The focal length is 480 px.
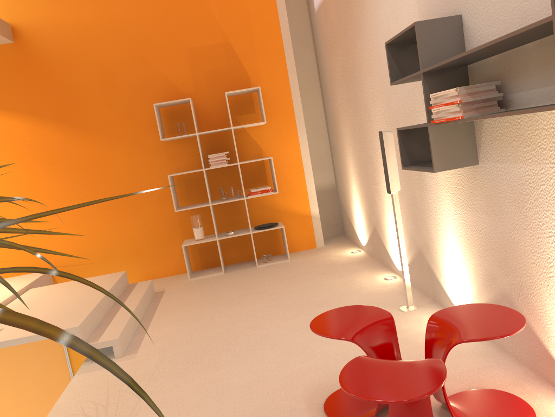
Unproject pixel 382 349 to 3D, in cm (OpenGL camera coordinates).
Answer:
(49, -65, -222)

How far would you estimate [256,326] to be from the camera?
3.73 meters

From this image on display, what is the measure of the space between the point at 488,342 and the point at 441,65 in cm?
163

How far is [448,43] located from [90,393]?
297 centimetres

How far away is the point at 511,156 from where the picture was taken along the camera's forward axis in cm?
229

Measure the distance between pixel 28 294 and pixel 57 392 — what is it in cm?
133

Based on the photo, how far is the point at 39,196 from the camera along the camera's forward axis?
220 inches

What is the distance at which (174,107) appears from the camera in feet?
18.5

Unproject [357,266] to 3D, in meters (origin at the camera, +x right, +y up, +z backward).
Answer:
(0.81, -0.59, -4.86)

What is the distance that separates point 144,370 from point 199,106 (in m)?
3.30

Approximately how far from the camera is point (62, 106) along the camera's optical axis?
5494 millimetres

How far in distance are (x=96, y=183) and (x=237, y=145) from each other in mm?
1708

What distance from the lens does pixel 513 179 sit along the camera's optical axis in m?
2.31

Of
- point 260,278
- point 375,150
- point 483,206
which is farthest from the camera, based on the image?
point 260,278

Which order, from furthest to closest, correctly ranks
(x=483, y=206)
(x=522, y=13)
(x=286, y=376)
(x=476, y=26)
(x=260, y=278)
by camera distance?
1. (x=260, y=278)
2. (x=286, y=376)
3. (x=483, y=206)
4. (x=476, y=26)
5. (x=522, y=13)

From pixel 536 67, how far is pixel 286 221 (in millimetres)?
4104

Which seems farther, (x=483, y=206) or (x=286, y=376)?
(x=286, y=376)

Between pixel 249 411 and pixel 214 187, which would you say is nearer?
pixel 249 411

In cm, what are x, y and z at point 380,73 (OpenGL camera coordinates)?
(83, 109, -387)

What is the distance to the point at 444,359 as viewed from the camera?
2015 millimetres

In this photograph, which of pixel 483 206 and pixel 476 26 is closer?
pixel 476 26

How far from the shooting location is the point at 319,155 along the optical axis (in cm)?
637

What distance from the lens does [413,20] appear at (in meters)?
3.08
